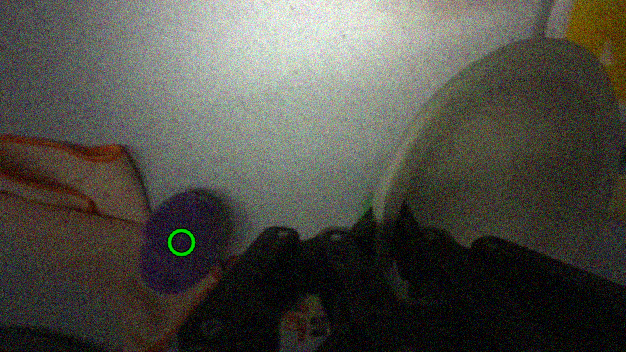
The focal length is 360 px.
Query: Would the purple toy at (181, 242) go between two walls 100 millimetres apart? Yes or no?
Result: yes
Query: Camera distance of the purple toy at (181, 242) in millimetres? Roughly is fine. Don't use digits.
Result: two hundred ninety-seven millimetres
